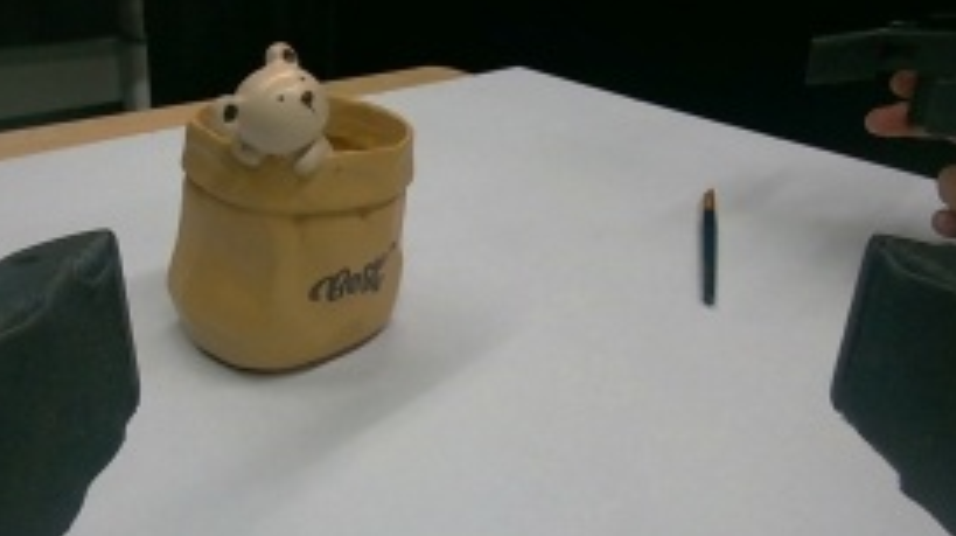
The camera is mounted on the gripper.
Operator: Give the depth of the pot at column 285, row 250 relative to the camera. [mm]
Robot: 237 millimeters.
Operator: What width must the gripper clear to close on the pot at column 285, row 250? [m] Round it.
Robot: 0.07 meters.
